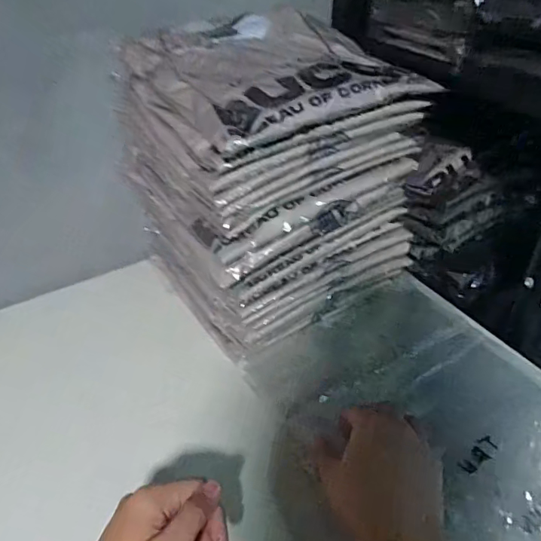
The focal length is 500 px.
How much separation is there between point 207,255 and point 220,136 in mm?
129

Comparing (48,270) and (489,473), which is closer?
(489,473)

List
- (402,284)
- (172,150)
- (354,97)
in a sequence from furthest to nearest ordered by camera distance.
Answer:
(402,284), (172,150), (354,97)

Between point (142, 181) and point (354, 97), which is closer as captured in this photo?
point (354, 97)

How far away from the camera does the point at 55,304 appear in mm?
662

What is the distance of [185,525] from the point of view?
1.184ft

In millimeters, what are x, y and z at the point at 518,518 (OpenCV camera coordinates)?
(212, 212, 432)

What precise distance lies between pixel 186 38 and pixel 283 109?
19.9cm

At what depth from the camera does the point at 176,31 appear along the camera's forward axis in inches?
21.85

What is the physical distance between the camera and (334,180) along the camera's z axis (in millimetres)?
499

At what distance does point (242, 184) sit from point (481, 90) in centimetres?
35.1

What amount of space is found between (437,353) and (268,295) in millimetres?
206

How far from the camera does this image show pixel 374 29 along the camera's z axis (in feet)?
2.23

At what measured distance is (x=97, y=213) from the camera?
770 mm

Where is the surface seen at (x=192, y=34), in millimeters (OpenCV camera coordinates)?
(-86, -261, 550)

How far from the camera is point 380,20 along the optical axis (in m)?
0.67

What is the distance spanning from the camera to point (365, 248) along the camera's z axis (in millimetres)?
587

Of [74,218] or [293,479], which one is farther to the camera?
[74,218]

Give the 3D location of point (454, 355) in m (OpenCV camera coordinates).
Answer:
(0.207, 0.095, 0.566)

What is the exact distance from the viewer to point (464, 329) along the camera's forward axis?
1.940 feet

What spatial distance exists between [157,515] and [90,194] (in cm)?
51.3

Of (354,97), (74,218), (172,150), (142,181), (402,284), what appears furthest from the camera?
(74,218)

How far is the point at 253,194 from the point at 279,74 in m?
0.11
